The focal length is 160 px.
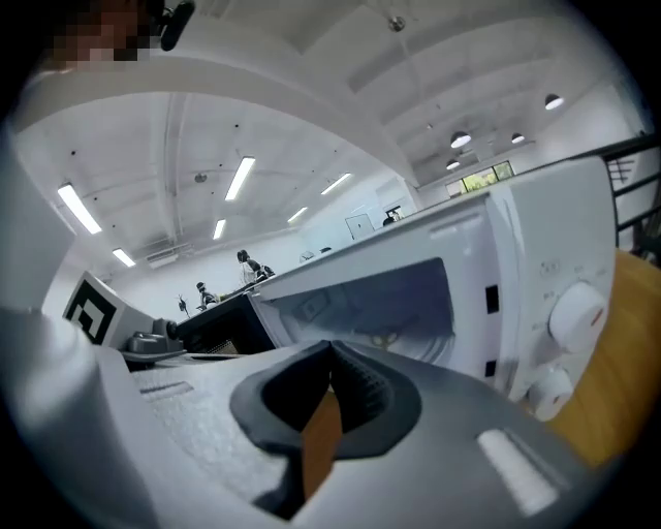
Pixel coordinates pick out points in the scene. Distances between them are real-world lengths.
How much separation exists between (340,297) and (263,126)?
276.6cm

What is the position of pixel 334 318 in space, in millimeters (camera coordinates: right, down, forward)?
(7, 156, 417)

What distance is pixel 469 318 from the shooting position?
0.318ft

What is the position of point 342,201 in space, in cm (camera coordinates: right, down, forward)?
(36.0, -202.6, 497.8)

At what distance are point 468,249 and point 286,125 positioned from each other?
116.99 inches

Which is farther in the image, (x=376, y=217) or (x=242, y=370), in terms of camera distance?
(x=376, y=217)

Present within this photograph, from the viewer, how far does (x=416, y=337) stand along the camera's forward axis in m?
0.260

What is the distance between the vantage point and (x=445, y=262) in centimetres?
9.8

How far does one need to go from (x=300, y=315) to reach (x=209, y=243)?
4.963 meters

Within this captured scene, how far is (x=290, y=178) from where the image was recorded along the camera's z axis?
10.807 feet

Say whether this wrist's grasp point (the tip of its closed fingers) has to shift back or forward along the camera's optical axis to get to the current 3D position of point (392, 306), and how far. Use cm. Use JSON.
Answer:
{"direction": "forward", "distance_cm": 26.4}

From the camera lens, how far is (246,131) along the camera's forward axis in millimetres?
1760

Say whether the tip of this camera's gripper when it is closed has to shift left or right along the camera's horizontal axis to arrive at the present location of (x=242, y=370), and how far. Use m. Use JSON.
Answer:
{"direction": "left", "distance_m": 0.035}

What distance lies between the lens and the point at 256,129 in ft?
5.920

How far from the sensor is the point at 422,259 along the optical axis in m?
0.107

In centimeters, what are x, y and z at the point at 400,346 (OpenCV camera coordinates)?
(12.9, 15.9, 25.9)

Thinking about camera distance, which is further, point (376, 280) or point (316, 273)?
point (376, 280)

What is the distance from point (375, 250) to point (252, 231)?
206.80 inches

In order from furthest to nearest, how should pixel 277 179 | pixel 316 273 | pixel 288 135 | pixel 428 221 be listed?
pixel 277 179 → pixel 288 135 → pixel 316 273 → pixel 428 221

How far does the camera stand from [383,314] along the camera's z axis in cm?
37.3

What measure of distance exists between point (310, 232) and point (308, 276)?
5.213 m

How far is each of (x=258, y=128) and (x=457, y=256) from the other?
2.923m

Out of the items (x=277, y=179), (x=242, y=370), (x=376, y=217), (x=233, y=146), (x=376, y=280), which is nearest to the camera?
(x=242, y=370)

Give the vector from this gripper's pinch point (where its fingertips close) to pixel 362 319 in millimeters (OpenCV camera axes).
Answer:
(89, 102, 296)

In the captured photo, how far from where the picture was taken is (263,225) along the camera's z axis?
474.6 cm

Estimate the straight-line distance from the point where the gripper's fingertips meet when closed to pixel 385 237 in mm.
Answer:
88

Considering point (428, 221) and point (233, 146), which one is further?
point (233, 146)
